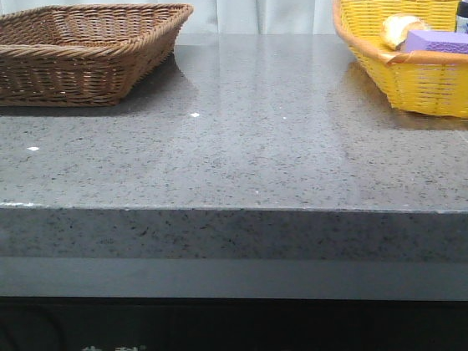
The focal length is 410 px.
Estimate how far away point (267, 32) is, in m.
0.850
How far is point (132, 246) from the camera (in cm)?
26.2
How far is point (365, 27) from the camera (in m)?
0.668
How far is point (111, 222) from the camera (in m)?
0.256
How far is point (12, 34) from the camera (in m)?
0.554
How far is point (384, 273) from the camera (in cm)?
29.2
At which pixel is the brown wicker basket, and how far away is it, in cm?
(145, 34), 66.9 cm
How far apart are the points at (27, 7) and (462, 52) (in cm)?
82.8
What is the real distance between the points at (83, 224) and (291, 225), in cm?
12.9
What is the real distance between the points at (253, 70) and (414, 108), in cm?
53.5
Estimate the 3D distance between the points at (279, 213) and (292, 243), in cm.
2.3
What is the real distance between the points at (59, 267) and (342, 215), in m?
0.203
